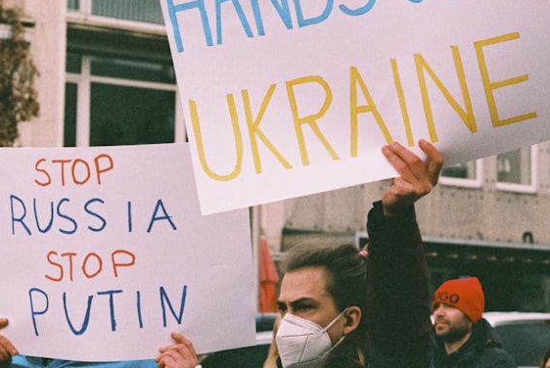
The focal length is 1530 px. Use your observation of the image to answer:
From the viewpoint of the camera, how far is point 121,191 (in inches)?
179

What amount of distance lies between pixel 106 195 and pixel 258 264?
23.2m

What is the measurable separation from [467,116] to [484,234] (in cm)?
2895

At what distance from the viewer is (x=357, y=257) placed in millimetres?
3754

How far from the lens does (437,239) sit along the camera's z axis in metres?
30.8

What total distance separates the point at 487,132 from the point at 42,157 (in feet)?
6.17

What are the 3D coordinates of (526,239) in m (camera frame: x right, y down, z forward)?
(5.33, 1.18, 32.39)

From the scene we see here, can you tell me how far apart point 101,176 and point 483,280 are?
27.7m

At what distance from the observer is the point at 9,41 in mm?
21324

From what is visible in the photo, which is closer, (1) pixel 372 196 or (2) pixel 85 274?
(2) pixel 85 274

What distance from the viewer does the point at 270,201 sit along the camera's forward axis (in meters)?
3.35

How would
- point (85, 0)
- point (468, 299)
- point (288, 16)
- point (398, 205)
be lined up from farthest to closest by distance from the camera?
point (85, 0)
point (468, 299)
point (288, 16)
point (398, 205)

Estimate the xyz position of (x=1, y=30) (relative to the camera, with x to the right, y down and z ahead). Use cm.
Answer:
(-410, -230, 2315)

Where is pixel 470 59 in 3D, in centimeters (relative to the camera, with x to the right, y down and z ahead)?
(42, -27, 328)

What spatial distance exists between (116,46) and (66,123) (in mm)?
1663

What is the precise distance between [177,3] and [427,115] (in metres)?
0.74

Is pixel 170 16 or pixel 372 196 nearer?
pixel 170 16

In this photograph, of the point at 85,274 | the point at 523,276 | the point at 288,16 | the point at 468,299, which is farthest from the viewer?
the point at 523,276

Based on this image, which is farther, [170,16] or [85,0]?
[85,0]

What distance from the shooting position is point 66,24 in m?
26.5

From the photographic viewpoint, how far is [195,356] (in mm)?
4359

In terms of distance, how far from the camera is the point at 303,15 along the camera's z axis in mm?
3538

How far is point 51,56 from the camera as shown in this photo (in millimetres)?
26018
